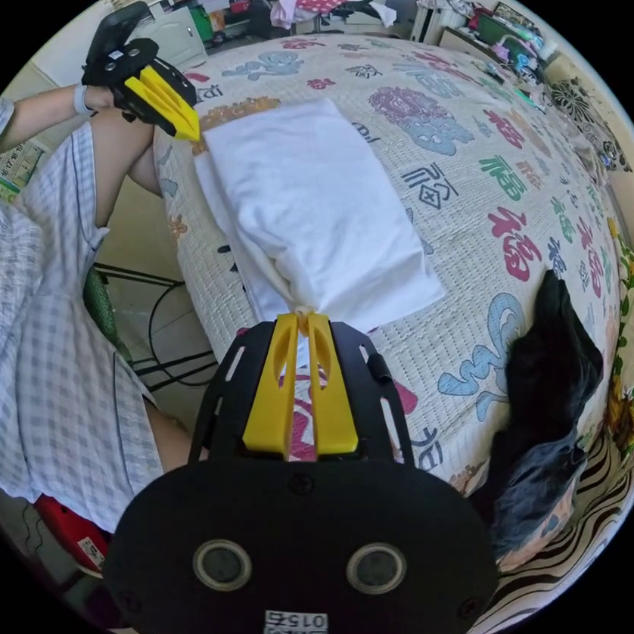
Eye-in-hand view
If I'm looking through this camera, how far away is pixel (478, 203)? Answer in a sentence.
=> Along the camera's viewing axis, pixel (478, 203) is 21.7 centimetres out.
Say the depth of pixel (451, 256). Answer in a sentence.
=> From the viewpoint of this photo, pixel (451, 256) is 21.4 centimetres away.
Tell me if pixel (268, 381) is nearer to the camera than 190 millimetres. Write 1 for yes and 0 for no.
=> 1
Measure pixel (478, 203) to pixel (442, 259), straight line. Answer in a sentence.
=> The distance of pixel (478, 203) from pixel (442, 259) is about 11.8 centimetres.
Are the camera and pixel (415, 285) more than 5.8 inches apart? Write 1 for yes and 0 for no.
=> 1
